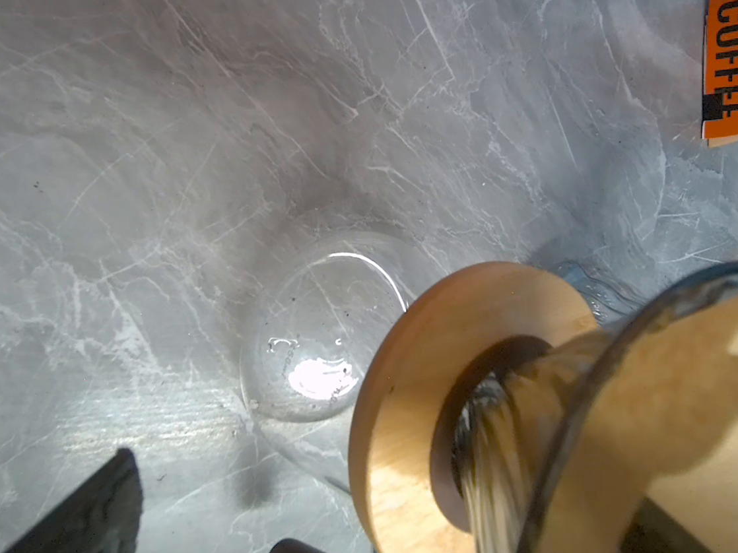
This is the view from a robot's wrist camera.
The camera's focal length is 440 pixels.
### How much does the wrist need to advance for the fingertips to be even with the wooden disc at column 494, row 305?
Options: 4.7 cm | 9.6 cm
4.7 cm

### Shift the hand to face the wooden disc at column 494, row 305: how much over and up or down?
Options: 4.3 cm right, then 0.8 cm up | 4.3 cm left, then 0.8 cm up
4.3 cm right, then 0.8 cm up

